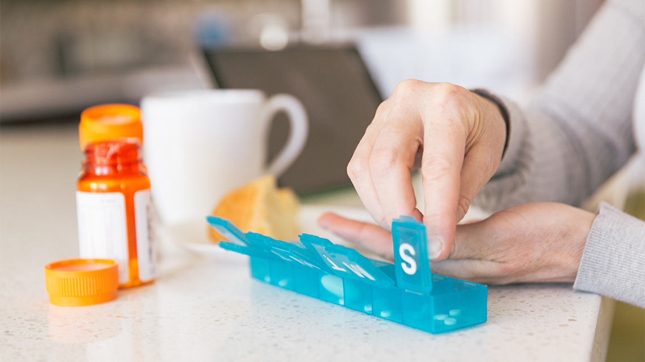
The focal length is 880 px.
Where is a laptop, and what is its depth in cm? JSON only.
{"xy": [321, 97], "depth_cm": 85.2}
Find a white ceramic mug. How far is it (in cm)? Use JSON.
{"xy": [212, 145], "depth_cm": 69.7}
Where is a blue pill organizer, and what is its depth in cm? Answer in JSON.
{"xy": [365, 275], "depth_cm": 46.1}
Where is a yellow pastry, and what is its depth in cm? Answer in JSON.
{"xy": [259, 210], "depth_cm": 60.4}
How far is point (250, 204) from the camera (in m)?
0.618
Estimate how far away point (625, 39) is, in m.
0.753
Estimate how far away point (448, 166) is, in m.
0.451
